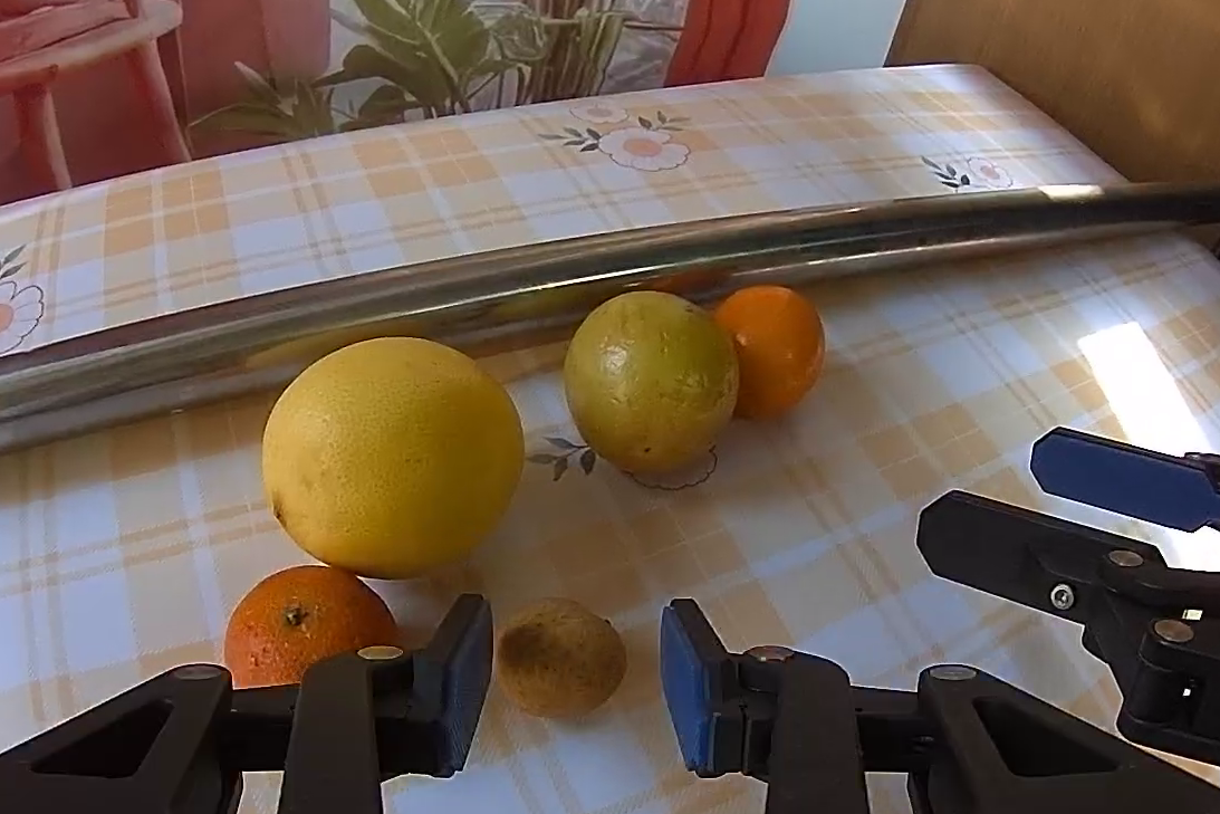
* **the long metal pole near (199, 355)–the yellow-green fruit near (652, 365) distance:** 12.0 cm
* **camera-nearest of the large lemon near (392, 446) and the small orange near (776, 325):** the large lemon
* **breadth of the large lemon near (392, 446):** 5.5 cm
